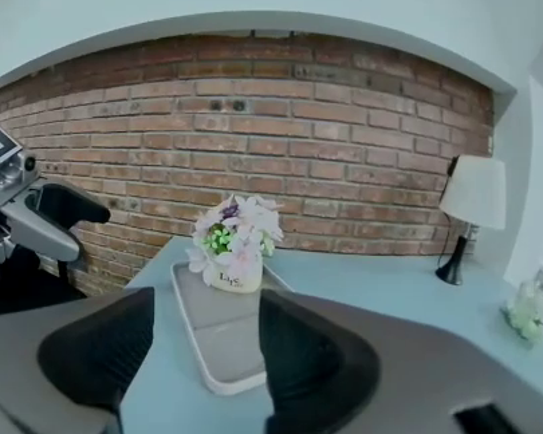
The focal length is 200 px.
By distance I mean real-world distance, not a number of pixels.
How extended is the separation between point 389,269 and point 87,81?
4.028ft

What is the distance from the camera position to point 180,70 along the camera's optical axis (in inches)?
18.79

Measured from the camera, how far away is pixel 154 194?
0.592 meters

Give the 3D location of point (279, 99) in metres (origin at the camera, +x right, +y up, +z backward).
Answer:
(0.038, 0.337, -0.541)

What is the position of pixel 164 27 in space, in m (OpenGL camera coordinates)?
(-0.259, 0.521, -0.353)

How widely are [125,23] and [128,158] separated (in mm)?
435

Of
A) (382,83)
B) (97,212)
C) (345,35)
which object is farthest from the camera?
(382,83)

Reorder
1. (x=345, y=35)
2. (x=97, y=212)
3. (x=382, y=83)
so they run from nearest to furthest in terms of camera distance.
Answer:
(x=97, y=212) < (x=345, y=35) < (x=382, y=83)

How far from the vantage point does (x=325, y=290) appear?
19.89 inches

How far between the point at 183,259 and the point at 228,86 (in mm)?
523

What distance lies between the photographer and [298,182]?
0.621 metres

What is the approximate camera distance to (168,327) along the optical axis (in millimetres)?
303

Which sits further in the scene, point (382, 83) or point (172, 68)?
point (382, 83)

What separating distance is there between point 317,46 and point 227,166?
463mm

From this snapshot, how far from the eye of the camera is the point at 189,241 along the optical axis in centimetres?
61.9

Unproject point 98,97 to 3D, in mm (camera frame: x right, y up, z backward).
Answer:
(-594, 425, -462)

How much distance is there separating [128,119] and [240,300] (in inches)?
25.49

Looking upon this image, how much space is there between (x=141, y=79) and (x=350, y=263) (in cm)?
89.9

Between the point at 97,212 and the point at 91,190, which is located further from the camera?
the point at 91,190

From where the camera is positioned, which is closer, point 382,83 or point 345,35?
point 345,35

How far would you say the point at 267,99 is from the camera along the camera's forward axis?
0.537m

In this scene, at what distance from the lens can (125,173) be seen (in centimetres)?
56.0

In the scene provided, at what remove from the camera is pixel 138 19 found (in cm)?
30.3
